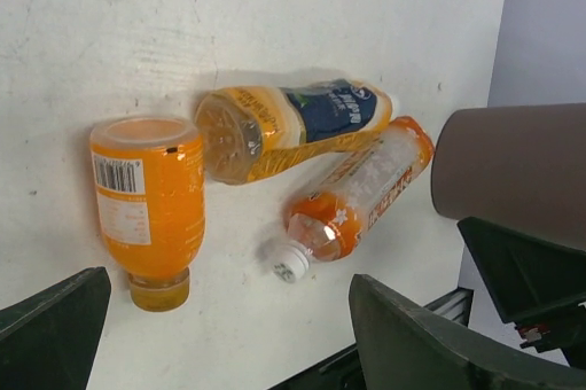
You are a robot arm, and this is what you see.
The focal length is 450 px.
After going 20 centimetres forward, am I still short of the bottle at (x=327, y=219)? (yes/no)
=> no
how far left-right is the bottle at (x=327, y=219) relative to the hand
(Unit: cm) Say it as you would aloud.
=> seven centimetres right
